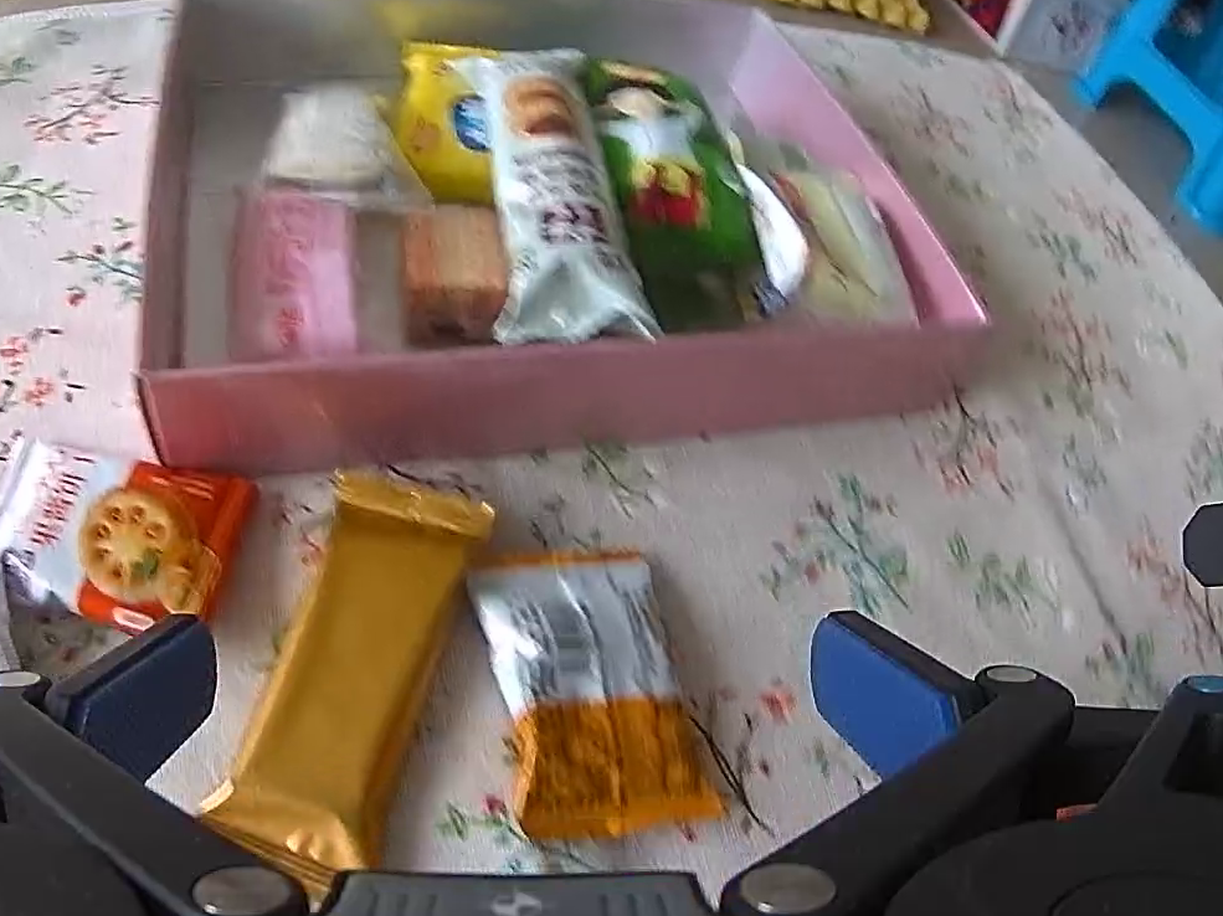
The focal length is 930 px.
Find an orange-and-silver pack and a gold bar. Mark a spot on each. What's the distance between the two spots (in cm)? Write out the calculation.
Orange-and-silver pack: at (596, 693), depth ~ 16.9 cm
Gold bar: at (354, 662), depth ~ 16.6 cm
Difference in the image plane ~ 4.6 cm
Depth difference = 16.9 - 16.6 = 0.3 cm
Straight-line distance = sqrt(difference in the image plane**2 + depth difference**2) = sqrt(4.6**2 + 0.3**2) = 4.6 cm
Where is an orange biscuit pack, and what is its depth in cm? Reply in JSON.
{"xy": [124, 544], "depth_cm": 17.1}
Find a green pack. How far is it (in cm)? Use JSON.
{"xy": [671, 190], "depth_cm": 22.6}
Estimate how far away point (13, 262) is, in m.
0.226
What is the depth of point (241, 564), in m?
0.183
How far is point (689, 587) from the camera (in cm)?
19.7
